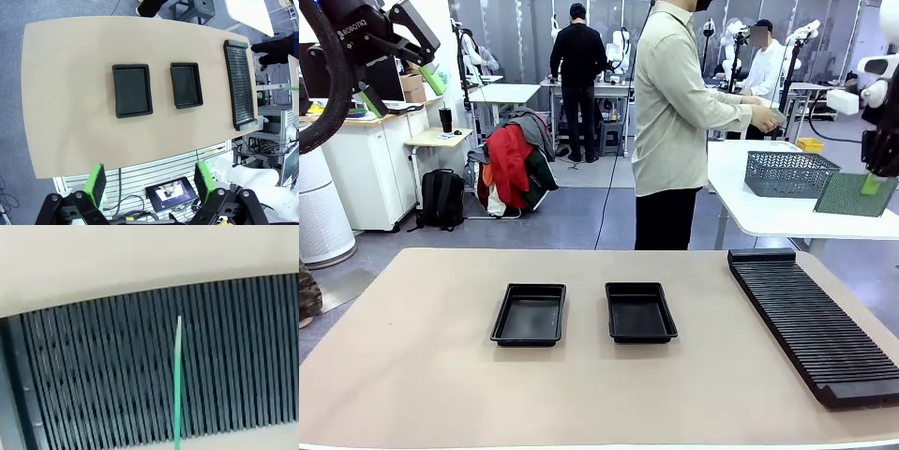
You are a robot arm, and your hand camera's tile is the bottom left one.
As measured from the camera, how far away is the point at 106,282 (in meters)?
0.469

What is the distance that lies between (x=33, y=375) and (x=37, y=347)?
34mm

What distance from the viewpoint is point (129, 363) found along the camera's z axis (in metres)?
0.459

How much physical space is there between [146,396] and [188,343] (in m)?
0.077

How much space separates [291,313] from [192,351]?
12.3cm

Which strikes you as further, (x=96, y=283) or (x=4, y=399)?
(x=96, y=283)

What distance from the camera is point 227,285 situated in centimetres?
44.9

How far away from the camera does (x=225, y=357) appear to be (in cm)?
46.1

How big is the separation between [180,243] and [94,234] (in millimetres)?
99

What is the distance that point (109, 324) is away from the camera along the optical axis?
454 mm

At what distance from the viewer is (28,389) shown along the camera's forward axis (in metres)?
0.461

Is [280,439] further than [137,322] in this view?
Yes

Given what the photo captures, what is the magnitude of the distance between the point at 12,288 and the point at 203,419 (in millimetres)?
277

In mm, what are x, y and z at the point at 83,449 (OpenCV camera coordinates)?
(-81, 133, 474)

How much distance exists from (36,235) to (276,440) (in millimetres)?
389

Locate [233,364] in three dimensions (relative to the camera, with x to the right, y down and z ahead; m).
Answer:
(0.097, 0.030, 0.461)

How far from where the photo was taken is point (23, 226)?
46.1cm

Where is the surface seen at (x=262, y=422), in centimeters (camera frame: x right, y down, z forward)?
(13.6, 10.0, 46.9)

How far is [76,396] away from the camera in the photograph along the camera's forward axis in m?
0.465

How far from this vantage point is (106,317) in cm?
45.4
